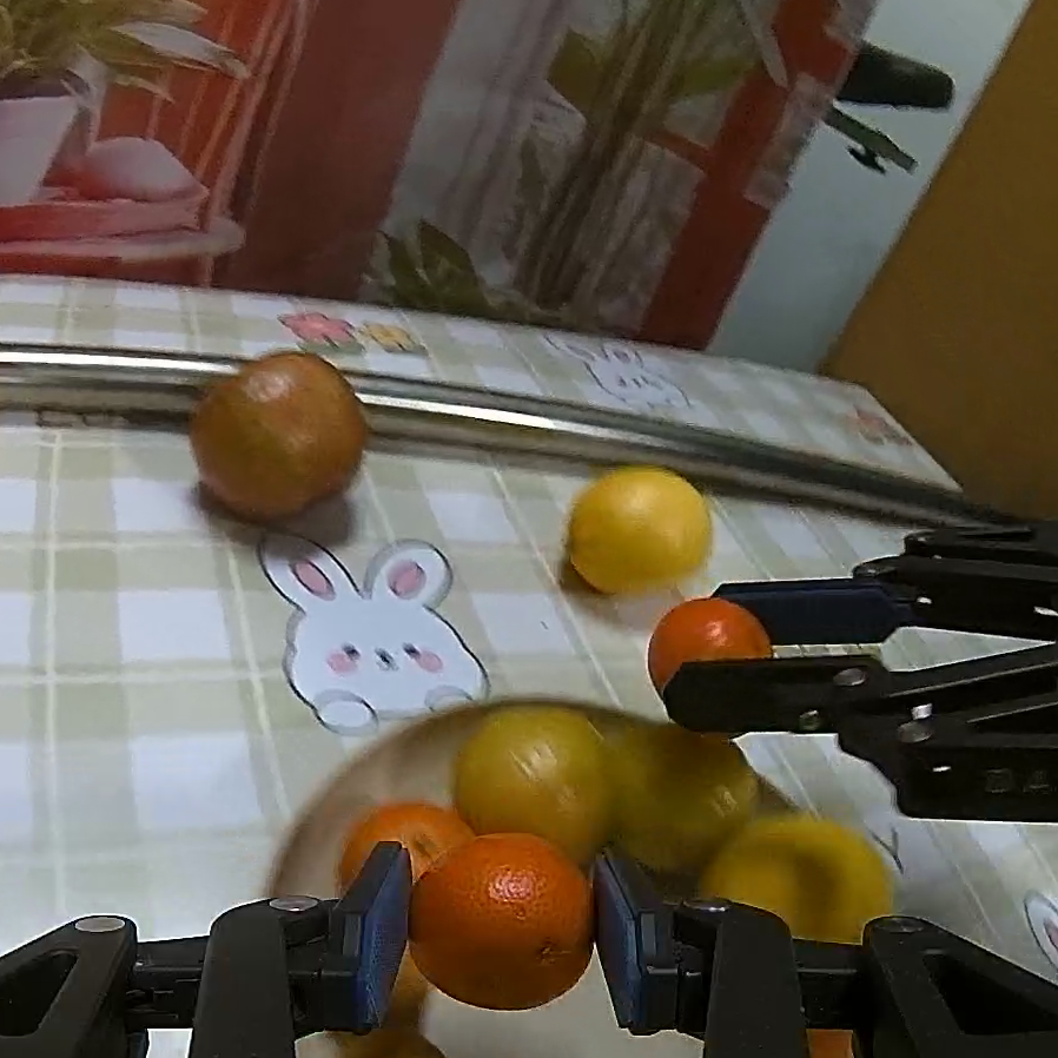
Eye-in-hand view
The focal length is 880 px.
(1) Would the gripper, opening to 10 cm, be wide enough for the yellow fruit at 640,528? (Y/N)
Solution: Y.
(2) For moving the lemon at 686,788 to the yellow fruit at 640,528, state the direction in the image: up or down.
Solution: Up.
